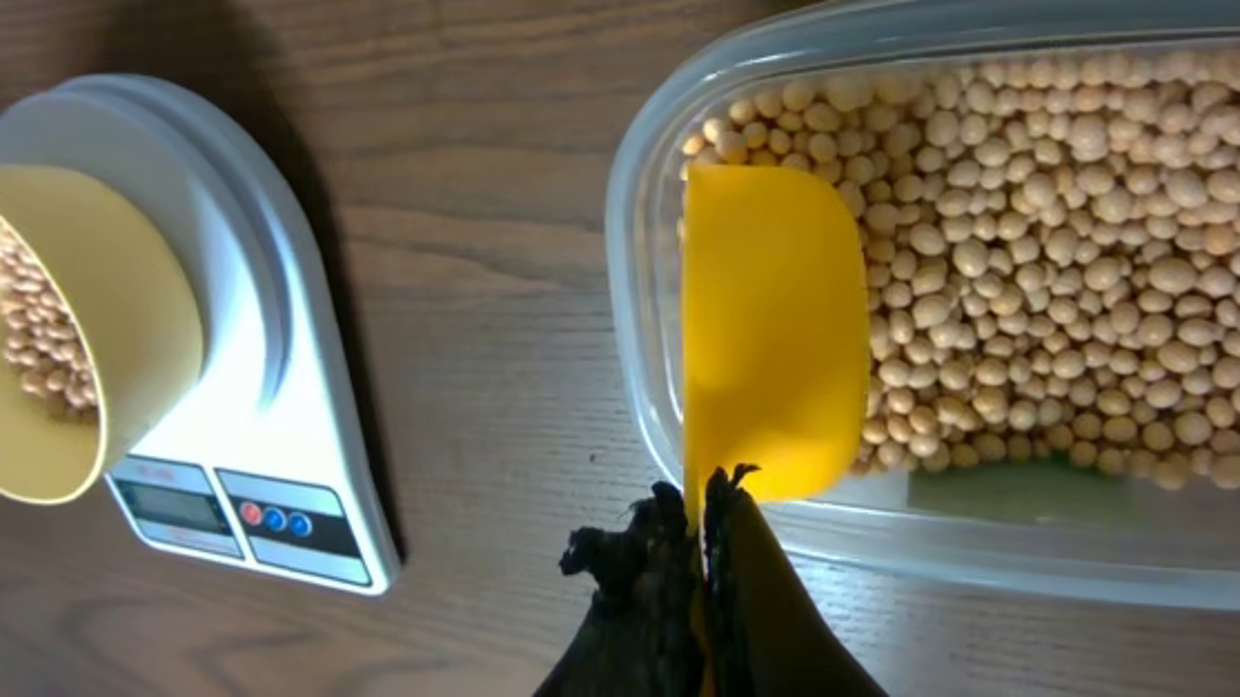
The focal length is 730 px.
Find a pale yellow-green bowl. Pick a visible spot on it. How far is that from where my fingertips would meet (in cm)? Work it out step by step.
Where the fingertips would meet: pixel (672, 558), depth: about 9.5 cm
Pale yellow-green bowl: pixel (41, 459), depth: about 25.7 cm
Forward = object depth - fingertip depth = 25.7 - 9.5 = 16.2 cm
Right of the fingertips: about -22.7 cm
Down from the fingertips: about 2.5 cm
Total distance = sqrt(forward^2 + right^2 + down^2) = sqrt(16.2^2 + (-22.7)^2 + 2.5^2) = 28.0 cm
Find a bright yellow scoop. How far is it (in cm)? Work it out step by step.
Pixel: (773, 275)
Edges: (773, 167), (776, 498)
Size in the image = sqrt((776 - 773)^2 + (498 - 167)^2) = 331 px
Real size: about 5.4 cm
Distance = focal length * real size / size in the image = 730 * 5.4 / 331 = 11.9 cm
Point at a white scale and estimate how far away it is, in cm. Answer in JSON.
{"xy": [243, 486], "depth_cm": 30.7}
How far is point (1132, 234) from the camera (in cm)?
15.8
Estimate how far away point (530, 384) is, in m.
0.27
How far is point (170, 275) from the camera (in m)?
0.24
